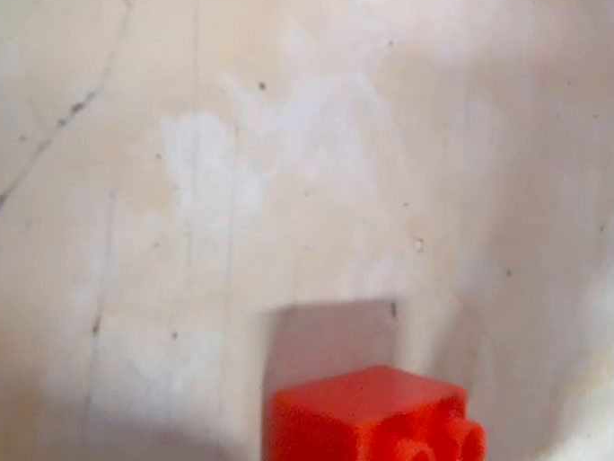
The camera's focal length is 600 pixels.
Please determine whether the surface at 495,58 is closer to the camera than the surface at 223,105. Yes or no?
No
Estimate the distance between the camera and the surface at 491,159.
The camera is 5.8 in from the surface at 491,159.
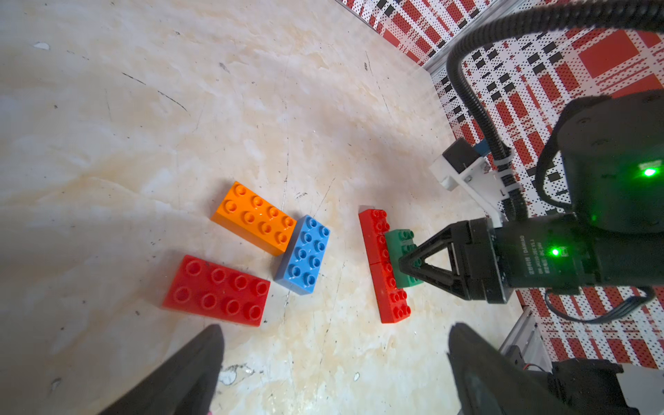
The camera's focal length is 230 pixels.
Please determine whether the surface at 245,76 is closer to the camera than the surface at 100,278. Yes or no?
No
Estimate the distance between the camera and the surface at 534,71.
The camera is 24.2 in from the surface at 534,71.
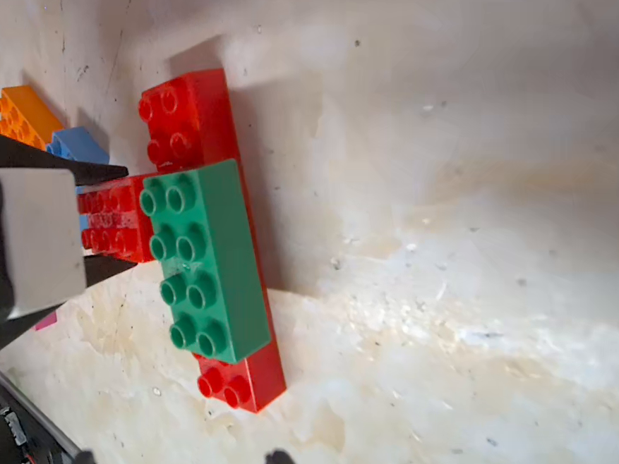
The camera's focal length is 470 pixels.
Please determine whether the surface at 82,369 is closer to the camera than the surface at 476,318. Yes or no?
No
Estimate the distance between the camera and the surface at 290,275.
The camera is 7.5 in from the surface at 290,275.
